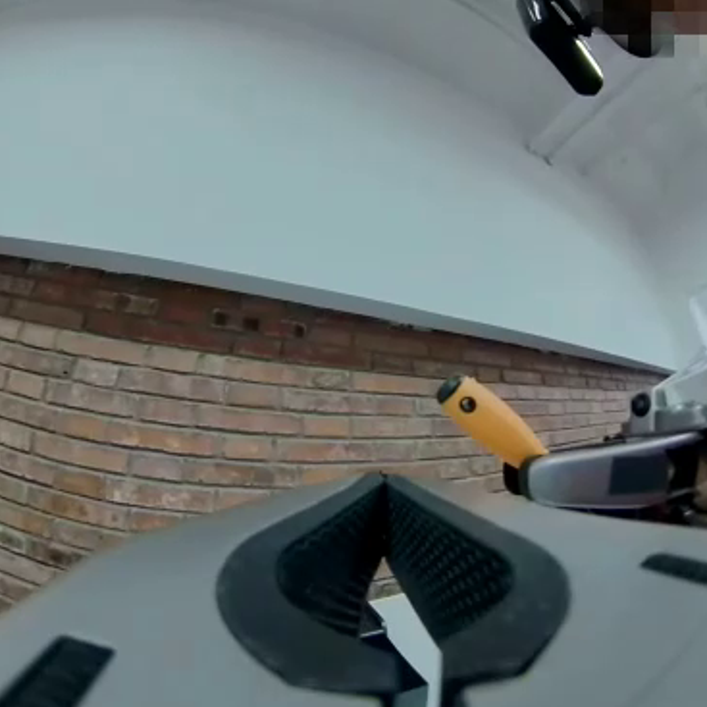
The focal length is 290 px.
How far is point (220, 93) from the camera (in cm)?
74.1
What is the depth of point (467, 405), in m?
0.152
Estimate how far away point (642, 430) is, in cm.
16.1
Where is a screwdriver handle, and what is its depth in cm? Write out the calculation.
Pixel: (467, 401)
Edge pixels: (475, 438), (508, 405)
Apparent size = √((508 − 475)² + (438 − 405)²) = 47 px
Actual size ≈ 2.5 cm
Depth = focal length × actual size ÷ apparent size = 290 × 2.5 ÷ 47 = 15.4 cm
